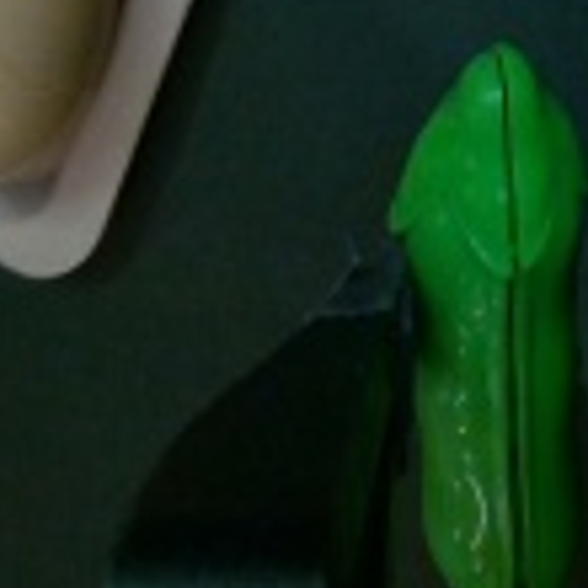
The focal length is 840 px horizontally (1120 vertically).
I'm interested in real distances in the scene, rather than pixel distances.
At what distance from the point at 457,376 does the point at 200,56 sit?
10.1cm

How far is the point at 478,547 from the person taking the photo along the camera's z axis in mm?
130

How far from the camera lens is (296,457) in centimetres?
8.5

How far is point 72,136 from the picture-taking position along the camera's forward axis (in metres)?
0.19

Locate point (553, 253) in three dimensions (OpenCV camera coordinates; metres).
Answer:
(0.039, -0.004, 0.122)

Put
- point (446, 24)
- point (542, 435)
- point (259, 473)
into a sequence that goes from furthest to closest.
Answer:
point (446, 24), point (542, 435), point (259, 473)

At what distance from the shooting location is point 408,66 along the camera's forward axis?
7.28 inches

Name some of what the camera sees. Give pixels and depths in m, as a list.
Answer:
- green pea (489, 403): 0.126 m

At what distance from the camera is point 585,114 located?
174mm

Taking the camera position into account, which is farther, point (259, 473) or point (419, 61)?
point (419, 61)

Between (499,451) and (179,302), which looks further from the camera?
(179,302)

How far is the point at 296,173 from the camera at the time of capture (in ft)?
0.65

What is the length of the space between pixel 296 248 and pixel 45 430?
8.0cm

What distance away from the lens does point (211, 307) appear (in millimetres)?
213

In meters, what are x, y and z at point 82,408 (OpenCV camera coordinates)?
(-0.053, 0.021, 0.231)

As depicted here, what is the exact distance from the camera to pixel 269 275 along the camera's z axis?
20.6cm

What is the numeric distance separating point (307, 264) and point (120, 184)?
0.153ft
